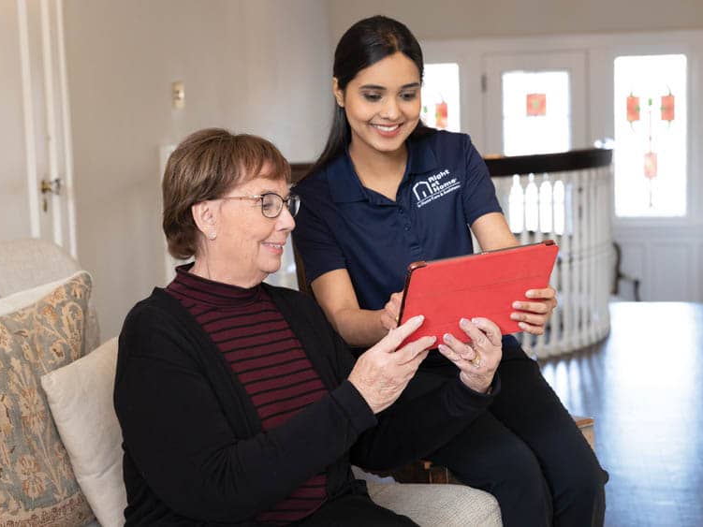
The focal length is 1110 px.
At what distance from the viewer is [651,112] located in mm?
8828

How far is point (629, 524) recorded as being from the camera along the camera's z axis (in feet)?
10.8

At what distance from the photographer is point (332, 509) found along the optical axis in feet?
5.67

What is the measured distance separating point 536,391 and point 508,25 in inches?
280

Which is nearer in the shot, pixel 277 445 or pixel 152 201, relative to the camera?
pixel 277 445

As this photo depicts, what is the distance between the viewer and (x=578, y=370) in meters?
5.36

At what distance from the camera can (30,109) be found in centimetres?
385

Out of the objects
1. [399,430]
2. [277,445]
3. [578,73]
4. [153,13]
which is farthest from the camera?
[578,73]

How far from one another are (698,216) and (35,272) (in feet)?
24.1

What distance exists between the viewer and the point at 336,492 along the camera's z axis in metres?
1.77

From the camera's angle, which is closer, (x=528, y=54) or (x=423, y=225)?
(x=423, y=225)

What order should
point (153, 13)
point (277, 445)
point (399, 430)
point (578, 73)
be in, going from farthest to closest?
point (578, 73), point (153, 13), point (399, 430), point (277, 445)

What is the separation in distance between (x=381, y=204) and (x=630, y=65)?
7049mm

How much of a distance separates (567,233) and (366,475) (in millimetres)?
3378

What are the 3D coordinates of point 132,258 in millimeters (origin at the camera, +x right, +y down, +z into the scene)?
(-953, -20, 4815)

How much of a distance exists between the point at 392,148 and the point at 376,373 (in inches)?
27.0

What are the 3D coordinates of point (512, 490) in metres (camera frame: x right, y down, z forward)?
(0.29, 0.40, 1.99)

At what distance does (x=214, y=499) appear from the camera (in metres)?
1.56

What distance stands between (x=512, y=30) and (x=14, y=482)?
770 cm

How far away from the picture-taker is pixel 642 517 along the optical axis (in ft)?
11.0

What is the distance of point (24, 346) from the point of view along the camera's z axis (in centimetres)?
182

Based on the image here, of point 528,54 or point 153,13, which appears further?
point 528,54

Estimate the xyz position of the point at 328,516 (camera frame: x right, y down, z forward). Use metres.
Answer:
(-0.04, 0.39, 1.71)
